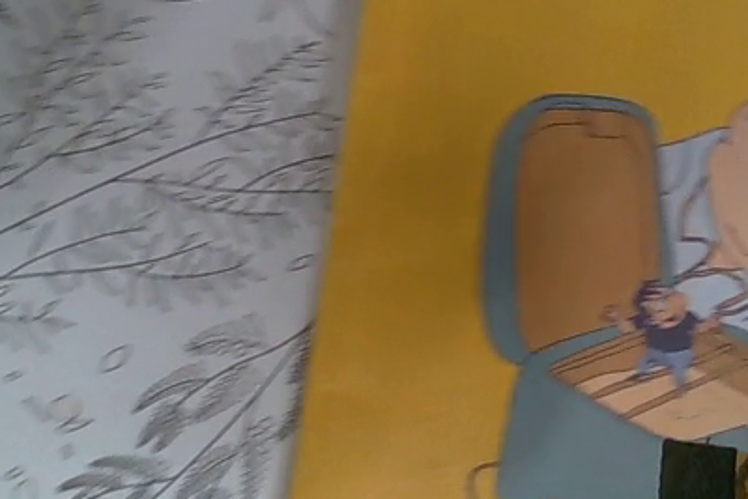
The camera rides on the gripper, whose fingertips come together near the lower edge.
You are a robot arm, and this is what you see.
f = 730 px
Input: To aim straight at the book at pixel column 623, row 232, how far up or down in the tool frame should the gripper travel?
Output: Up by 0.008 m.
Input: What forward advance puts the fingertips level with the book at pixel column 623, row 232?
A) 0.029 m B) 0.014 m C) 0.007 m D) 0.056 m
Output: D
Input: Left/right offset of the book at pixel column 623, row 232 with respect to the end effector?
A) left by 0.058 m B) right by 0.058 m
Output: B
